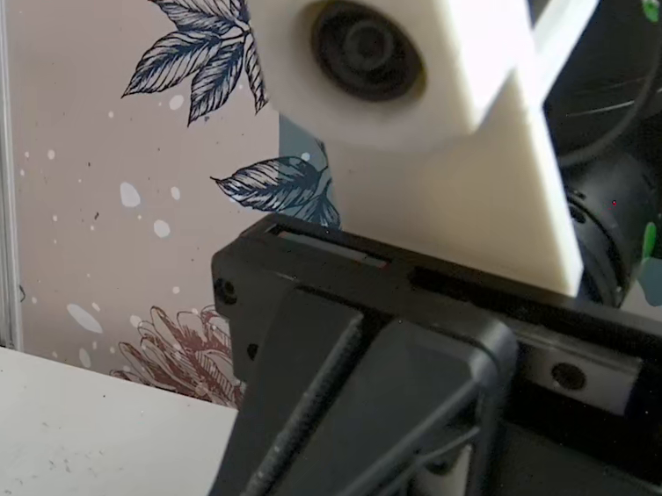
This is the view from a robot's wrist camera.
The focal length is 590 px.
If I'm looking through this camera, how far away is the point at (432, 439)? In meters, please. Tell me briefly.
Roughly 0.12 metres from the viewpoint.
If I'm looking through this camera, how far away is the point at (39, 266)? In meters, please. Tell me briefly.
Roughly 0.82 metres from the viewpoint.
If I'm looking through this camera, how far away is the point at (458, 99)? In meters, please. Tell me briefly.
Roughly 0.10 metres from the viewpoint.
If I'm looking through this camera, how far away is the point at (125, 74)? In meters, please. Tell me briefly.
Roughly 0.72 metres from the viewpoint.
